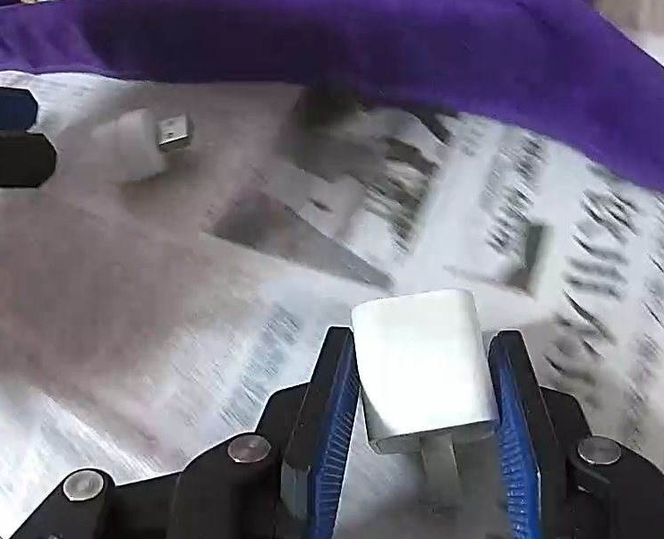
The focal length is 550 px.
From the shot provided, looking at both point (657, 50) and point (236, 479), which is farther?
point (657, 50)

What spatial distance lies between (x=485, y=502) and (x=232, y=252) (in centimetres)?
9.9

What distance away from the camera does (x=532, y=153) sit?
0.154 meters

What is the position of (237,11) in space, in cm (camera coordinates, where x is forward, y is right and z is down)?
(16.5, -3.4, -8.3)

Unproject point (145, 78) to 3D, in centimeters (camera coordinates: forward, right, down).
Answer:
(21.0, -8.0, -7.6)

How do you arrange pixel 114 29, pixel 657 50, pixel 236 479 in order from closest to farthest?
pixel 236 479
pixel 657 50
pixel 114 29

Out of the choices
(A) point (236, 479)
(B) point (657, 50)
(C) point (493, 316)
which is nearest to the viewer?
(A) point (236, 479)

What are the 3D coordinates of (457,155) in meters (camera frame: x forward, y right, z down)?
(0.161, 0.038, -0.034)

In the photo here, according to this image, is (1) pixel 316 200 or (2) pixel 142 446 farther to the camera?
(1) pixel 316 200

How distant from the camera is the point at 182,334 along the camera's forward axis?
0.504 feet

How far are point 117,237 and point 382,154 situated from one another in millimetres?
93

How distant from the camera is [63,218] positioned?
0.187 m

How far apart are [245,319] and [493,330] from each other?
67 millimetres

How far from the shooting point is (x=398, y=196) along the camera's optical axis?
0.159 m

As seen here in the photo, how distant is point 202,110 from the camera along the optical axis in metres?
0.196

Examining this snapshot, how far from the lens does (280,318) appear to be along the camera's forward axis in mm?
149

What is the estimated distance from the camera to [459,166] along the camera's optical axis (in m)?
0.159

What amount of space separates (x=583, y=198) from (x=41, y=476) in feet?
0.587

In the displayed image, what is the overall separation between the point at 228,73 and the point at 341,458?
15.1 cm

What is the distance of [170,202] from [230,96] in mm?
48

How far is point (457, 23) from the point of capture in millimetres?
140

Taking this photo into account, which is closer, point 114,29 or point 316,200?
point 316,200

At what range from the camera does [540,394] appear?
9.1 centimetres
